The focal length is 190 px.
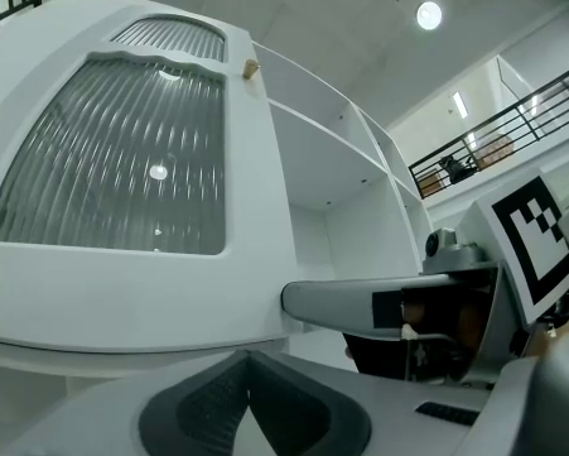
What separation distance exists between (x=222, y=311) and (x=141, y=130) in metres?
0.166

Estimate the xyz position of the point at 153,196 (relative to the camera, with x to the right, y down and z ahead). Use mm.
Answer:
(-94, -26, 119)

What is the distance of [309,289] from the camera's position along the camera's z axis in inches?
4.85

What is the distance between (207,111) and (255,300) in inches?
7.59

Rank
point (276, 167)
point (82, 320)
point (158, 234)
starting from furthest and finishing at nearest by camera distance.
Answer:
point (276, 167), point (158, 234), point (82, 320)

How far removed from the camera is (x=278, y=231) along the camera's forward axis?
0.158m

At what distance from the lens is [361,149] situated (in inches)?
22.55

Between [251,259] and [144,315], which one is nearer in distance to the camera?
[144,315]

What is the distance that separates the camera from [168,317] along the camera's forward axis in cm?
8.7

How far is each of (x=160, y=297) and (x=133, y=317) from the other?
20 mm

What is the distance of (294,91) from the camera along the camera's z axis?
56.3cm

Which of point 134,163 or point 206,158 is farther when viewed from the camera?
point 206,158

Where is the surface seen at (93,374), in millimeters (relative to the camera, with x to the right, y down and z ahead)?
(-125, 96, 65)

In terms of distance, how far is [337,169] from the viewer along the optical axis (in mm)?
466

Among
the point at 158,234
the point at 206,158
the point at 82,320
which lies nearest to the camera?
the point at 82,320

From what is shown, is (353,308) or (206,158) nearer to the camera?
(353,308)

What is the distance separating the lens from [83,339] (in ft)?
0.180

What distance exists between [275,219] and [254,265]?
4.7 centimetres

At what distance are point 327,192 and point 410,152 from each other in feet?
16.969

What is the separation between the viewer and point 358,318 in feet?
0.320

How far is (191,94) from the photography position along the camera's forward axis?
0.179m

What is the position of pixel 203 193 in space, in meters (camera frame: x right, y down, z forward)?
(-0.062, -0.028, 0.141)
